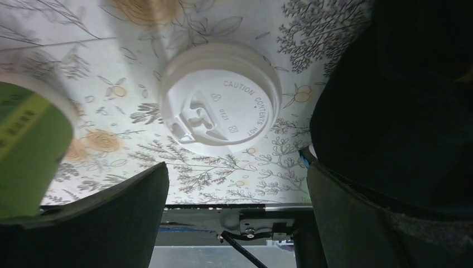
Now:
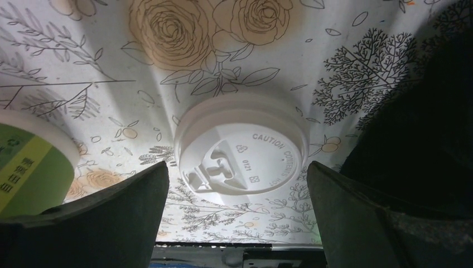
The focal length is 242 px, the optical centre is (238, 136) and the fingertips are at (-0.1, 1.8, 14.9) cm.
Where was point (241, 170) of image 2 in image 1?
[219, 120]
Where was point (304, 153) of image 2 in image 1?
[275, 101]
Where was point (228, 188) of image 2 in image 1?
[211, 140]
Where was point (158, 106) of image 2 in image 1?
[140, 62]
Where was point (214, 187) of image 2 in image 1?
[197, 138]
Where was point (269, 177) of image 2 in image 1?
[246, 126]
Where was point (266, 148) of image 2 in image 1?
[238, 95]
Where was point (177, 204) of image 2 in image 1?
[170, 164]
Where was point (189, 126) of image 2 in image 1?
[168, 78]
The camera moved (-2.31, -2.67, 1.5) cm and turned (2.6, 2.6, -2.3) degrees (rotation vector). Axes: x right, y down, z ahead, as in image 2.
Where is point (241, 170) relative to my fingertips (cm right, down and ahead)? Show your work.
Match in image 1: (219, 120)
Lens distortion: small
With the camera's turn undone = (219, 120) rotated by (-2.6, -2.6, 2.3) degrees = (208, 130)
Shift in y = 130 − 170 = -40 px
Pixels from centre = 130 − 136 = -6 px
Depth = (focal length × move down − pixels from centre × move ahead) / shift = (242 × (-2.67) − (-6) × 1.5) / (-40) = (-646.14 − (-9)) / (-40) = -637.14 / (-40) = 15.9 cm
Right of the camera = (x − centre x) × depth / focal length = (241 − 238) × 15.9 / 242 = 0.2 cm
Down from the camera = (y − centre y) × depth / focal length = (170 − 136) × 15.9 / 242 = 2.2 cm
From the fingertips = (right, down, depth) − fingertips = (0.2, 2.2, 15.9) − (-0.1, 1.8, 14.9) = (0.3, 0.4, 1.0) cm
Between the fingers? maybe
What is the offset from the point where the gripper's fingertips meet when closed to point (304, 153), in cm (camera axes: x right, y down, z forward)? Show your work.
Match in image 1: (275, 101)
Lens distortion: small
With the camera's turn undone = (275, 101) rotated by (-2.6, -2.6, 2.3) degrees = (265, 114)
Shift in x = 265 − 304 = -39 px
Pixels from centre = 265 − 238 = 27 px
Depth = (focal length × move right − pixels from centre × move ahead) / shift = (242 × (-2.31) − 27 × 1.5) / (-39) = (-559.02 − 40.5) / (-39) = -599.52 / (-39) = 15.4 cm
Right of the camera = (x − centre x) × depth / focal length = (304 − 238) × 15.4 / 242 = 4.2 cm
Down from the camera = (y − centre y) × depth / focal length = (153 − 136) × 15.4 / 242 = 1.1 cm
From the fingertips = (right, down, depth) − fingertips = (4.2, 1.1, 15.4) − (-0.1, 1.8, 14.9) = (4.3, -0.7, 0.5) cm
Between the fingers? maybe
